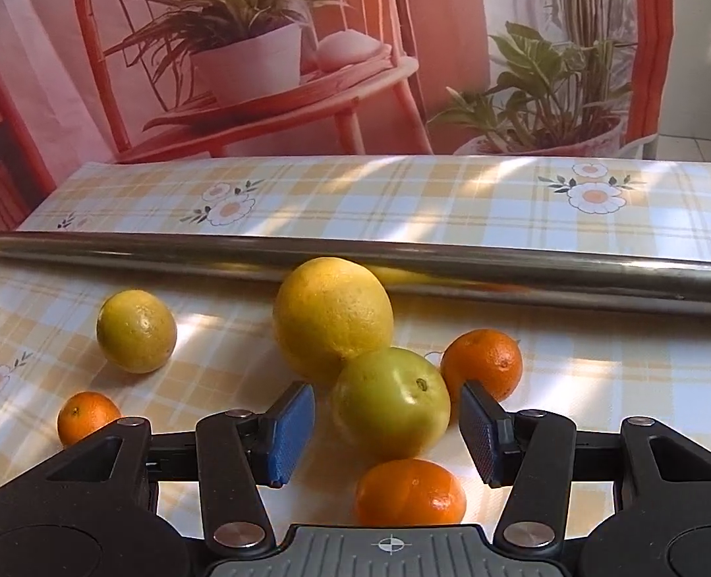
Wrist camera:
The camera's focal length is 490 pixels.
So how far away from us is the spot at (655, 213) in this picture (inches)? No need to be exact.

Depth: 10 in.

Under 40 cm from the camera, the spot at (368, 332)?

Yep.

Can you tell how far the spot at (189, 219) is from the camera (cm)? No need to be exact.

Approximately 38 cm.

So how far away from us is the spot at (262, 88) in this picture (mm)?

Roughly 590 mm.

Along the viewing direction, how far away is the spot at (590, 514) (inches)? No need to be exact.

I'd estimate 6 in.

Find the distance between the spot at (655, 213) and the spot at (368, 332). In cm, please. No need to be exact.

I get 20 cm.

